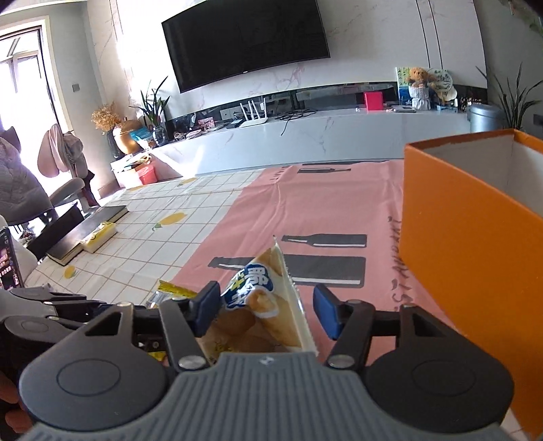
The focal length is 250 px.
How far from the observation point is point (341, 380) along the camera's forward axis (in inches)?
1.91

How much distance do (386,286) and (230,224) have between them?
23.6 centimetres

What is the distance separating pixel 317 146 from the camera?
1.624 metres

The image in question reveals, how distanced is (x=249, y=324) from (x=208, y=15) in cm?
210.1

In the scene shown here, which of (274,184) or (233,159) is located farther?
(233,159)

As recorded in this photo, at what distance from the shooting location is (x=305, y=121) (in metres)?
1.554

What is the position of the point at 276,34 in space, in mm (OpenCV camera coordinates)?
(57, -1327, 1362)

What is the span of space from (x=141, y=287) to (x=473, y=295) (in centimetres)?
34.6

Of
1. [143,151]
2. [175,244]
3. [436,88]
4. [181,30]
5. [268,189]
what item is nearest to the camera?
[175,244]

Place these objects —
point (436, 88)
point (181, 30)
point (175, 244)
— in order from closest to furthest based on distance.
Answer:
point (175, 244), point (436, 88), point (181, 30)

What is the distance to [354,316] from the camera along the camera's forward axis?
0.083m

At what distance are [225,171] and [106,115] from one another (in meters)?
1.500

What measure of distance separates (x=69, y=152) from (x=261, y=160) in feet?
4.739

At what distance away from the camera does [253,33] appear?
139.1 cm

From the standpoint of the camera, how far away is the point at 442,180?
144 mm

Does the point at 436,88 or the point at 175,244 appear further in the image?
the point at 436,88

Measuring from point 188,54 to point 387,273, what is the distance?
211.4 centimetres

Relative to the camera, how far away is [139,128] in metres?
2.132

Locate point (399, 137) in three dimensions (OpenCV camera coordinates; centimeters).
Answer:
(84.7, -58.8, 140.9)

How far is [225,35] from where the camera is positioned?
144.1 centimetres

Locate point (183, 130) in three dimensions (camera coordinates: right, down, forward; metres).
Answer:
(-0.789, -0.927, 2.169)

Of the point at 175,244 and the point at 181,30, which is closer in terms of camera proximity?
the point at 175,244

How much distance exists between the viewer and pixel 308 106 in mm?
1764
